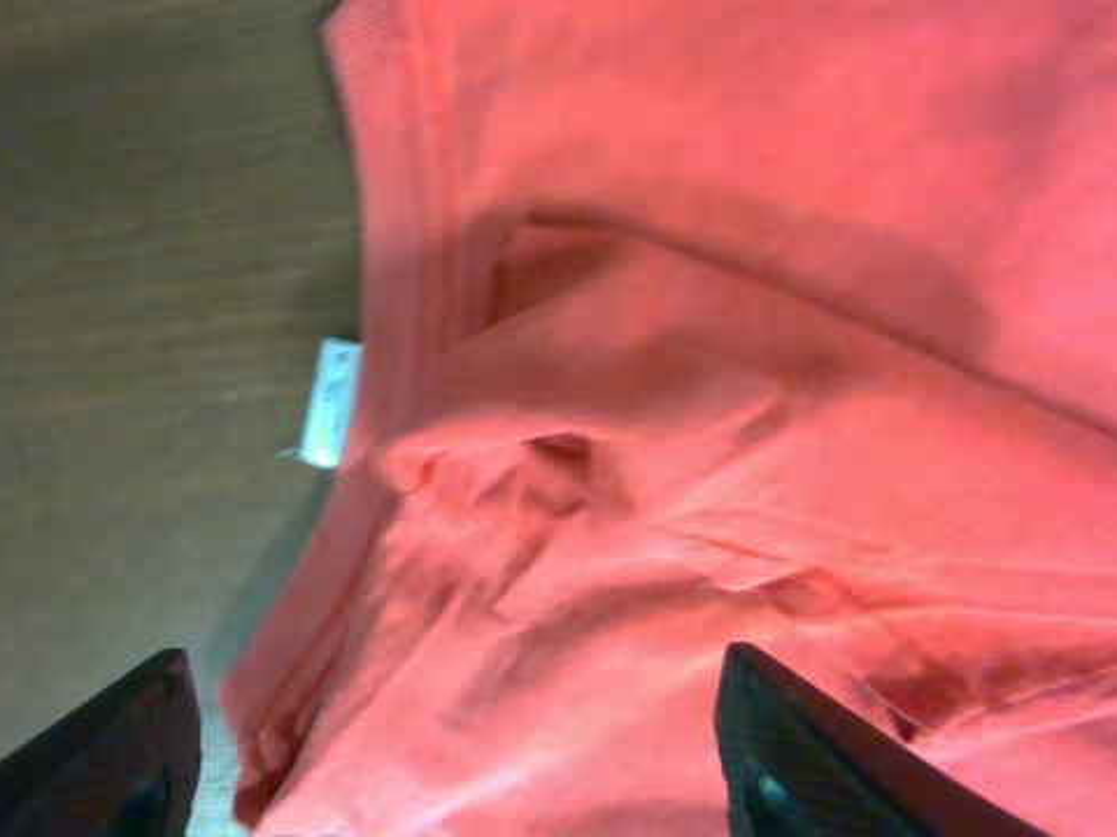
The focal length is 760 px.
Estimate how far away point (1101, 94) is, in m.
0.163
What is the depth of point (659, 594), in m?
0.187
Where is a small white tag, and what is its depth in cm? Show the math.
Location: (338, 361)
Opposite edges: (319, 465), (344, 342)
Size in the image = sqrt((344 - 319)^2 + (465 - 342)^2) = 126 px
Physical size ≈ 3.4 cm
Distance from the camera = focal length * physical size / size in the image = 760 * 3.4 / 126 = 20.5 cm
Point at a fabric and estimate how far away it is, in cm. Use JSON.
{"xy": [783, 396], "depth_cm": 17.5}
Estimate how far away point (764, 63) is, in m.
0.172
